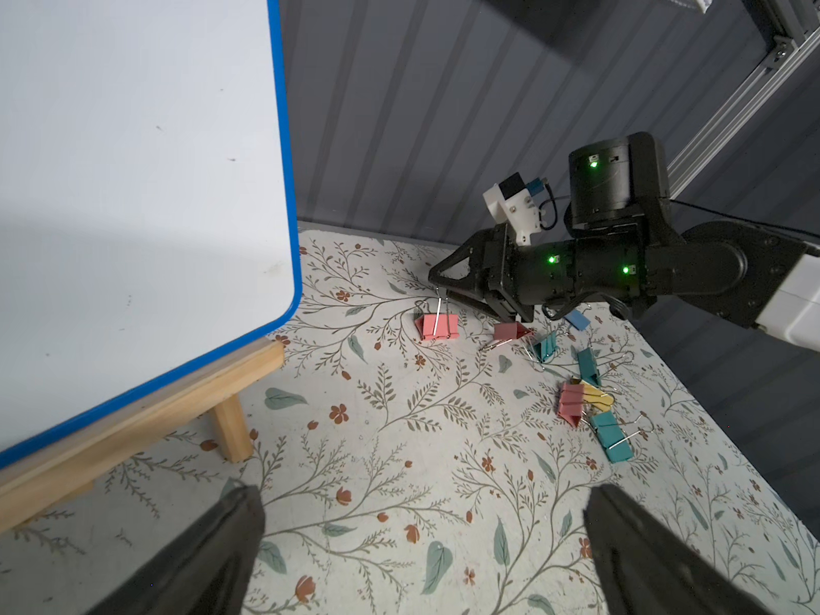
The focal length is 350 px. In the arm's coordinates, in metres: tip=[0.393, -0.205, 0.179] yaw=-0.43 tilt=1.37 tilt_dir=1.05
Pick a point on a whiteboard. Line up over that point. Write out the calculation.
Whiteboard: at (114, 263)
Spot straight below the gripper: below the image
Offset right in the image: about -0.120 m
Offset up in the image: about 0.074 m
Image right, in the arm's axes = (cos(yaw), sin(yaw)) = (cos(-0.43), sin(-0.43)) = (0.909, -0.417)
Image up, in the arm's axes = (-sin(yaw), cos(yaw)) = (0.417, 0.909)
Move = offset right * image right + offset up * image up = -0.120 * (0.909, -0.417) + 0.074 * (0.417, 0.909) = (-0.078, 0.117) m
Target = tip + move = (0.393, -0.205) + (-0.078, 0.117) = (0.315, -0.088) m
Length of the move = sqrt((-0.078)^2 + 0.117^2) = 0.141 m
Lined up before the move (within 0.02 m)? 0.141 >= 0.02, so no
